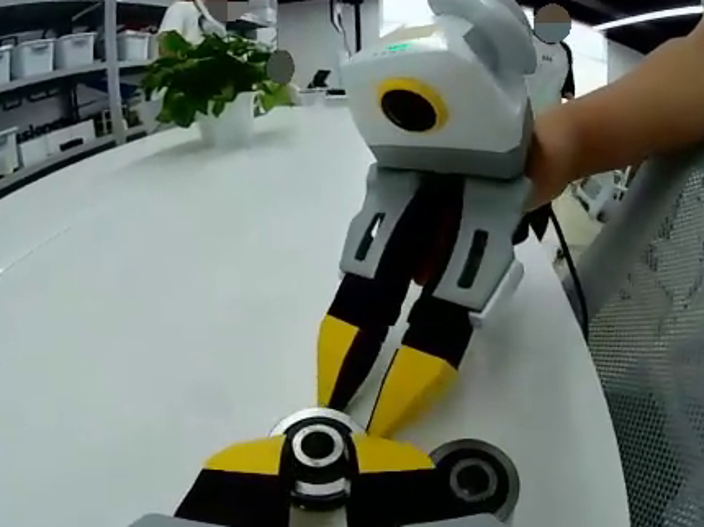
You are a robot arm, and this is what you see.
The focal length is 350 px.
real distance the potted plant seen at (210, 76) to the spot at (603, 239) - 76.9cm
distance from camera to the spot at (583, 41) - 395.1cm
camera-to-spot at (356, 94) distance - 12.6cm
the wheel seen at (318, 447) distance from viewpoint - 12.2cm
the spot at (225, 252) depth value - 28.7cm
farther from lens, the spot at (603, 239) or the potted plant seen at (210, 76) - the potted plant seen at (210, 76)
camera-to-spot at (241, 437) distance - 13.6cm
